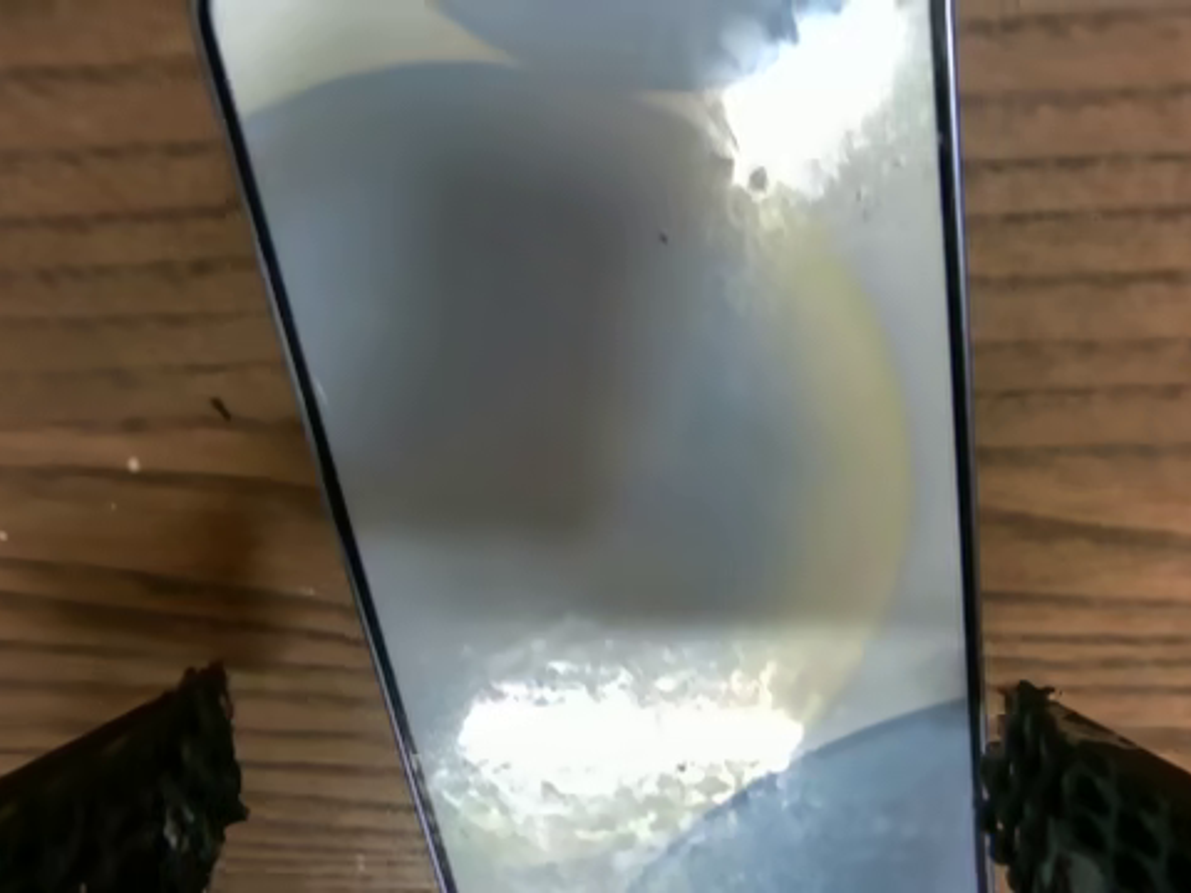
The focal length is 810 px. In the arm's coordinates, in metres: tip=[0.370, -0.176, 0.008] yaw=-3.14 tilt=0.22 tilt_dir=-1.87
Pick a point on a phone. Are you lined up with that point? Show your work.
Phone: at (604, 199)
Going straight down, the gripper lands at: (611, 680)
Error right in the picture ~ -0.002 m
Error up in the picture ~ 0.061 m
Picture right, in the arm's axes = (cos(yaw), sin(yaw)) = (cos(-3.14), sin(-3.14)) = (-1.000, -0.002)
Picture up, in the arm's axes = (-sin(yaw), cos(yaw)) = (0.002, -1.000)
Move = error right * picture right + error up * picture up = -0.002 * (-1.000, -0.002) + 0.061 * (0.002, -1.000) = (0.002, -0.061) m
Target = tip + move = (0.370, -0.176) + (0.002, -0.061) = (0.372, -0.237) m
Distance to move = sqrt(0.002**2 + (-0.061)**2) = 0.061 m
Lined up (within 0.02 m)? 0.061 >= 0.02, so no
